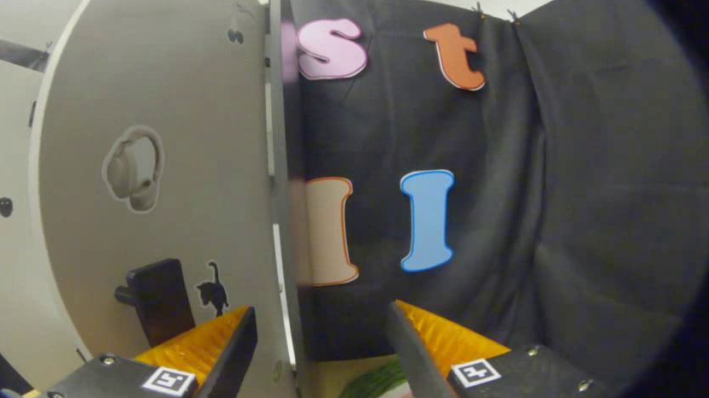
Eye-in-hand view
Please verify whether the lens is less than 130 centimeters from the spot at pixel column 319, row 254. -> Yes.
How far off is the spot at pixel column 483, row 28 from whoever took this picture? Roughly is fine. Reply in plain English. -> From the viewpoint of this photo, the spot at pixel column 483, row 28 is 73 centimeters away.
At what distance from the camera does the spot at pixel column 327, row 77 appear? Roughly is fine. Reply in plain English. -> The depth of the spot at pixel column 327, row 77 is 66 centimeters.
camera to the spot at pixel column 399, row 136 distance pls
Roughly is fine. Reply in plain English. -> The depth of the spot at pixel column 399, row 136 is 70 centimeters.
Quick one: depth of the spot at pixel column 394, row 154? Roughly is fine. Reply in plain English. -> The z-distance from the camera to the spot at pixel column 394, row 154 is 71 centimeters.
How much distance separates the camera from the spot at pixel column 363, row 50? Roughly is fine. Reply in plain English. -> Judging by eye, the spot at pixel column 363, row 50 is 67 centimeters from the camera.
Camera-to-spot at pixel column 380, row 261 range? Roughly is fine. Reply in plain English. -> The spot at pixel column 380, row 261 has a depth from the camera of 73 centimeters.
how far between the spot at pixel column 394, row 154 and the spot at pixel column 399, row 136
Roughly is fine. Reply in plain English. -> The spot at pixel column 394, row 154 and the spot at pixel column 399, row 136 sit about 6 centimeters from each other.
